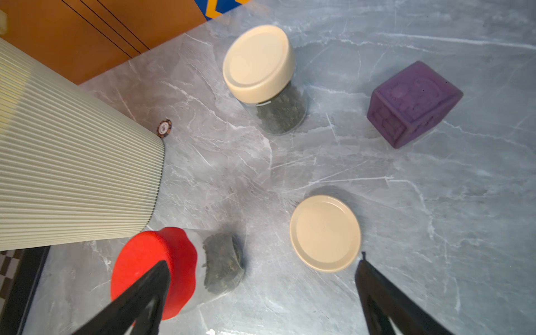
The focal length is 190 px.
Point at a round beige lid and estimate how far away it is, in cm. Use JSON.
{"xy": [259, 62], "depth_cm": 20.4}
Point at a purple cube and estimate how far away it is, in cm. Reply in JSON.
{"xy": [412, 101], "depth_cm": 19.3}
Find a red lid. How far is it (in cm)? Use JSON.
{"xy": [166, 244], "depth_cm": 15.7}
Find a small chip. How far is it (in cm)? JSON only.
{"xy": [164, 127], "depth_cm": 40.7}
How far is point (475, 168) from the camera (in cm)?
20.1
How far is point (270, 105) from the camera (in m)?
0.222
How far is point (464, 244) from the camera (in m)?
0.188
